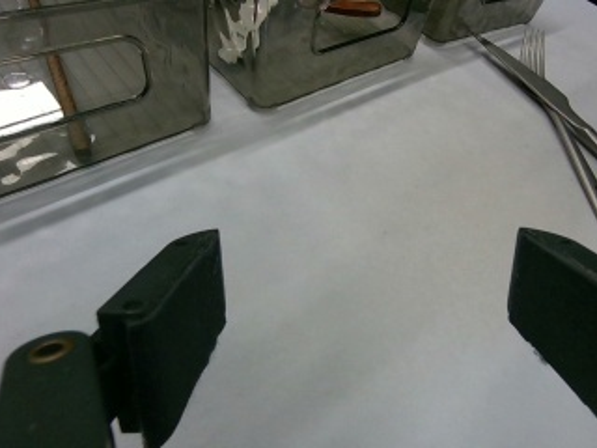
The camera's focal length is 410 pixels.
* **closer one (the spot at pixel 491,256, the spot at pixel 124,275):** The spot at pixel 124,275
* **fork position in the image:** 575,159
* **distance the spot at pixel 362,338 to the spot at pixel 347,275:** 3.1 cm
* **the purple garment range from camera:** Not found
